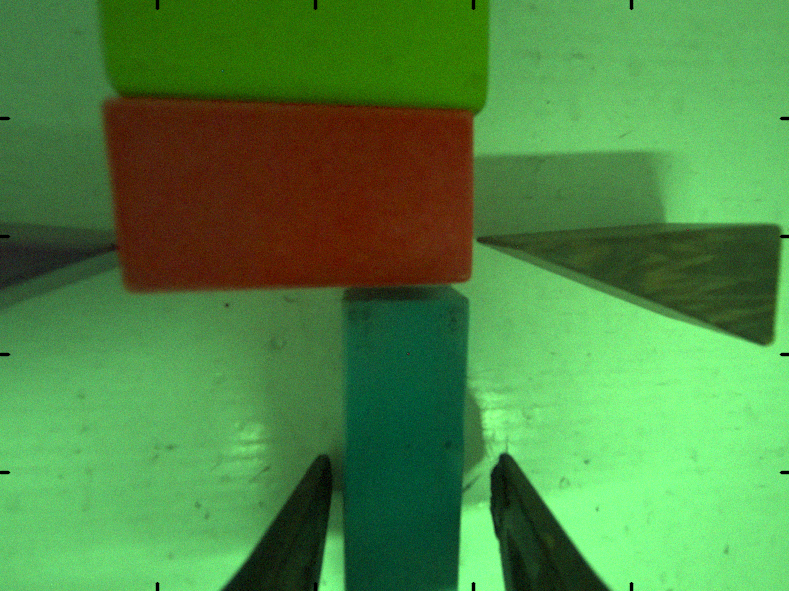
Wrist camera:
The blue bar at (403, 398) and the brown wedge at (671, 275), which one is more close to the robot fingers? blue bar
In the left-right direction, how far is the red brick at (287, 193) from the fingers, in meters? 0.021 left
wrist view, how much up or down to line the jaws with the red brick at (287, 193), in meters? 0.072 up
